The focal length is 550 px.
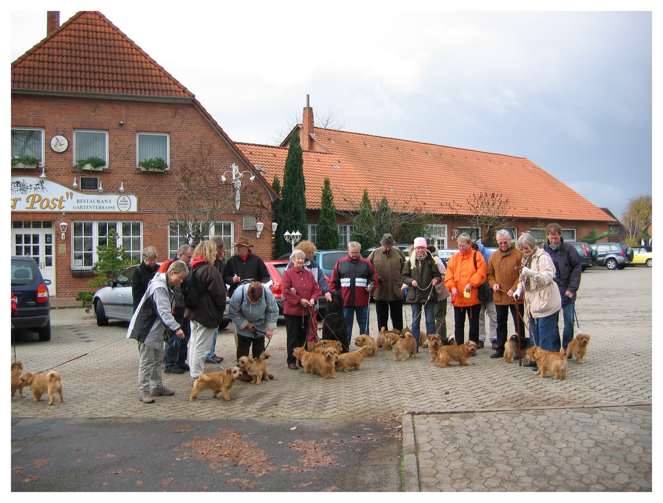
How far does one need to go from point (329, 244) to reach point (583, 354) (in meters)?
15.3

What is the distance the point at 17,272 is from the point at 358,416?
26.9 feet

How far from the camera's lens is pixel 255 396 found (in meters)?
6.69

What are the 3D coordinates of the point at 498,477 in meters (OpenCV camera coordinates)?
(1.26, 1.70, 4.13)

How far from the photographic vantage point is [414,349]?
8.62 meters

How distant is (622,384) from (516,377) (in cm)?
123

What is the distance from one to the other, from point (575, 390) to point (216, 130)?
16.1 m

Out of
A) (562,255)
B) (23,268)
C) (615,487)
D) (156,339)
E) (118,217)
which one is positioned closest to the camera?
(615,487)

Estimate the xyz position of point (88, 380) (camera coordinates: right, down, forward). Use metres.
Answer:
(-3.40, 1.81, 7.66)

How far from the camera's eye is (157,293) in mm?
6355

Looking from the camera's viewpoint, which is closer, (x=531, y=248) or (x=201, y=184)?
(x=531, y=248)

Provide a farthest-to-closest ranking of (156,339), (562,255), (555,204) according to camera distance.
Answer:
(555,204) > (562,255) > (156,339)

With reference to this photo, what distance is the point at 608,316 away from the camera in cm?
1322

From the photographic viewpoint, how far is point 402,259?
30.6 ft

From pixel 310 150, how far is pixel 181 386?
24.2 m

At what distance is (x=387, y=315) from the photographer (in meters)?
9.37

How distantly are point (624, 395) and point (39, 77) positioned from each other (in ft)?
62.2

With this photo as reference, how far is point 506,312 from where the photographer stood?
8227mm

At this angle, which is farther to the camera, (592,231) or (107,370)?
(592,231)

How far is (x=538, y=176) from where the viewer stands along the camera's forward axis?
39.5 metres

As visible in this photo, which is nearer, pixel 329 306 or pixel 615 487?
pixel 615 487

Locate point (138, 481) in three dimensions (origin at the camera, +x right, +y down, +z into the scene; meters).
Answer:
(-1.50, 1.78, 4.25)

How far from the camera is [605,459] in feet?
14.3
